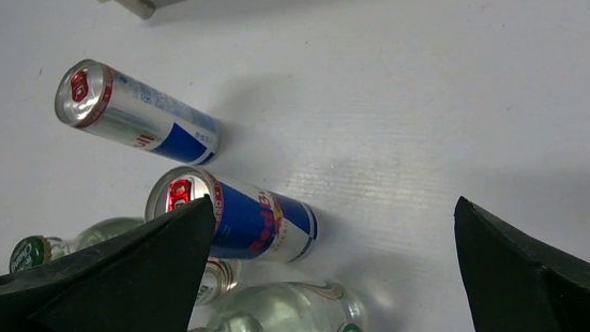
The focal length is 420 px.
### Depth of the can @ (104, 102) from the viewer? Give it in m. Tell me briefly.
That's 0.297 m.

### how long the can @ (104, 102) is? Give it in m. Tell me briefly.
around 0.137 m

### The can @ (104, 102): how wide? Give it in m. Tell me briefly.
0.051 m

